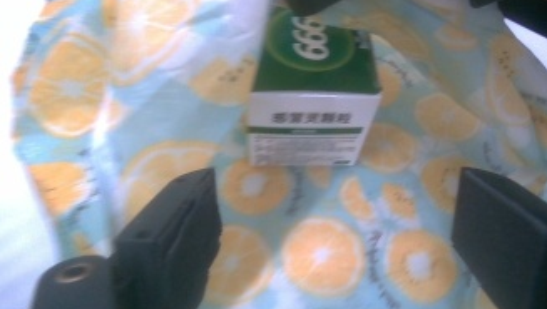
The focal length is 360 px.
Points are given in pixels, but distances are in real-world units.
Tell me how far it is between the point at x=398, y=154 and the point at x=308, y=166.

0.070 metres

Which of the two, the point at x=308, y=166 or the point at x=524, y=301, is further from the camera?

the point at x=308, y=166

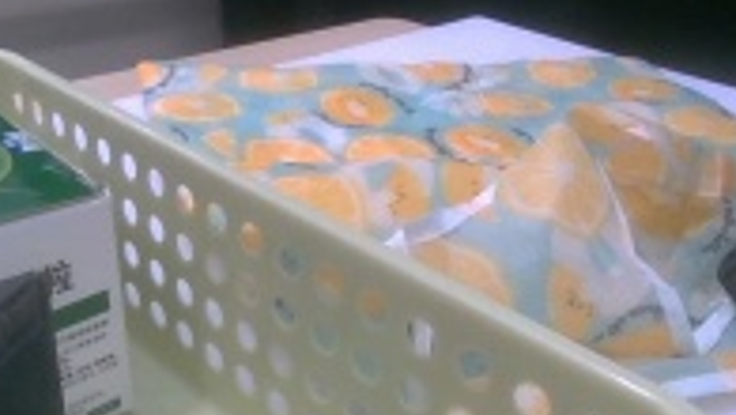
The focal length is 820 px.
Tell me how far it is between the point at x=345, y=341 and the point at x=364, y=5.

1.377 metres

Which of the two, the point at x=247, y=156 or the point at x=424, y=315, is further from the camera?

the point at x=247, y=156

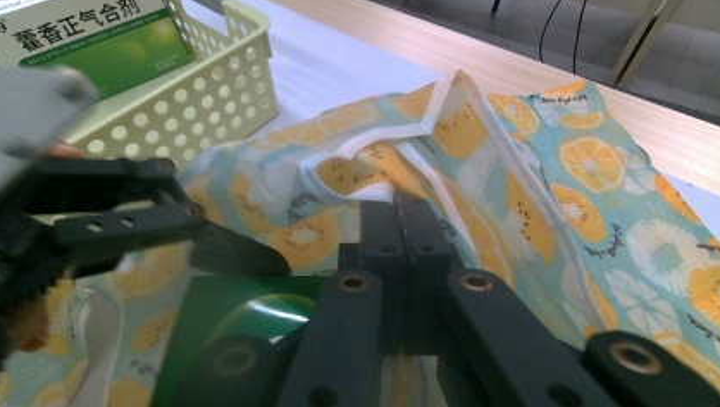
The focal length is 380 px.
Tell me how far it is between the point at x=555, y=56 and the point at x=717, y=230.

1.315 metres

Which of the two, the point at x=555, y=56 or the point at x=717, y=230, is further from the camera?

the point at x=555, y=56

